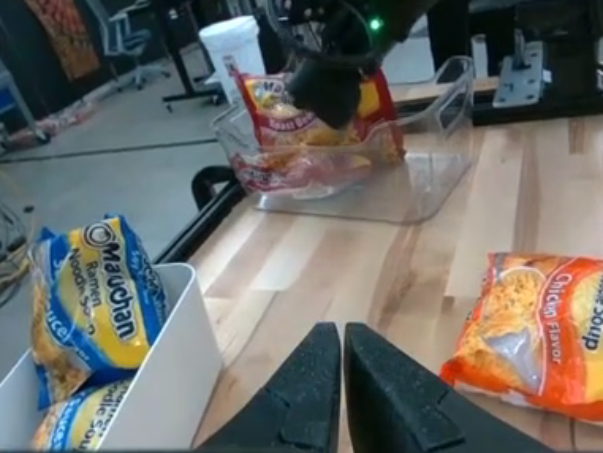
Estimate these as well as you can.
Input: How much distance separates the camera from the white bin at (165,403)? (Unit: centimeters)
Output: 30.5 cm
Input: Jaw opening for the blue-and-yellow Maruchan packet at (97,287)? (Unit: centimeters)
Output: 9.3 cm
